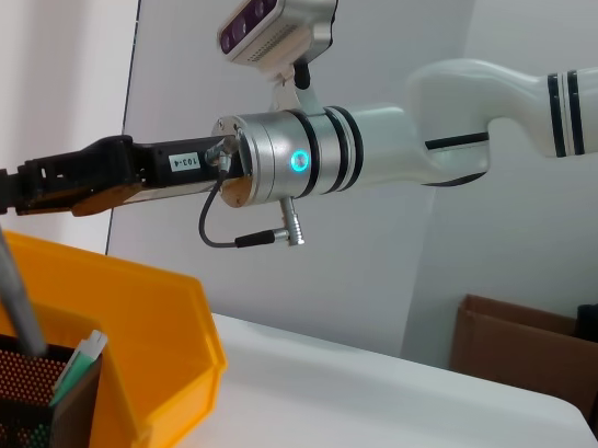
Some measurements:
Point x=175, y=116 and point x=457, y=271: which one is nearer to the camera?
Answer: point x=175, y=116
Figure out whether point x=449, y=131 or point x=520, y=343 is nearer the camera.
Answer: point x=449, y=131
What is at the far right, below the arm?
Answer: It is a brown cardboard box.
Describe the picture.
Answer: A white and silver robot arm with a black gripper and a mounted camera reaches over a white table, with an orange-yellow bin holding a dark mesh container at the left and a brown box at the right.
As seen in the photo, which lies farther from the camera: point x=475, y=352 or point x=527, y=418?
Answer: point x=475, y=352
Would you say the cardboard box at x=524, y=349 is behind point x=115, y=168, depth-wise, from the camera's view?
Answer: yes
